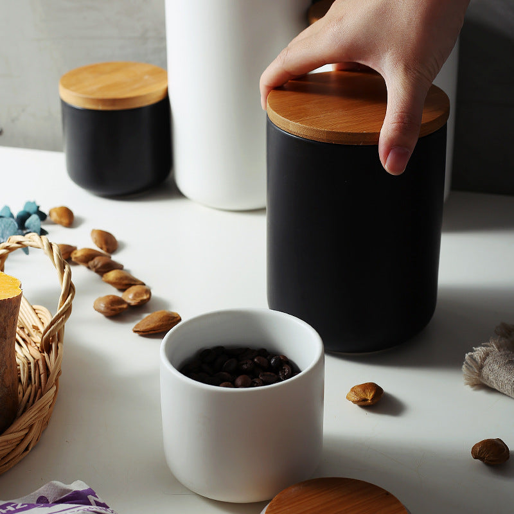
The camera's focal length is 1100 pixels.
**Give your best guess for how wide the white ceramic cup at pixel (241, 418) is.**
80 mm

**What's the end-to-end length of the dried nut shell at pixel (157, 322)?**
30 mm

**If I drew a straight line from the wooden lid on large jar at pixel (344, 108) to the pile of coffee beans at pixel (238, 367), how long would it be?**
160 mm

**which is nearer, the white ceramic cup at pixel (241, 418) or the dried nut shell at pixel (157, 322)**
the white ceramic cup

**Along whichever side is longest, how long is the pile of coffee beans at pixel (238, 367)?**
61 mm

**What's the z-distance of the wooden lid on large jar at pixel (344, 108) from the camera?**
620 mm

